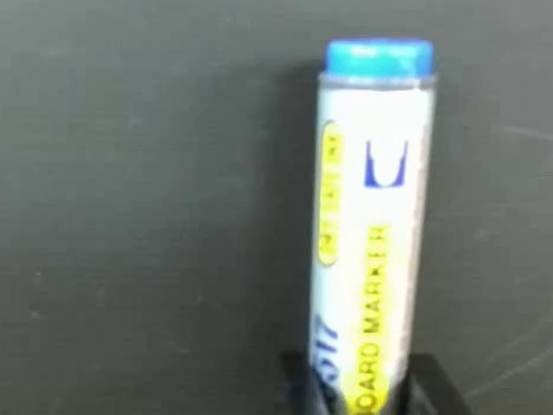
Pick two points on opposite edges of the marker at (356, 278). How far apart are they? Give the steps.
Real span: about 1.8 cm
Endpoints: (312, 276), (414, 282)
Span in the image = sqrt((414 - 312)^2 + (282 - 276)^2) = 102 px
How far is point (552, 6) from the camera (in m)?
0.159
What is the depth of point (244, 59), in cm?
15.8
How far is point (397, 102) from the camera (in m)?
0.137
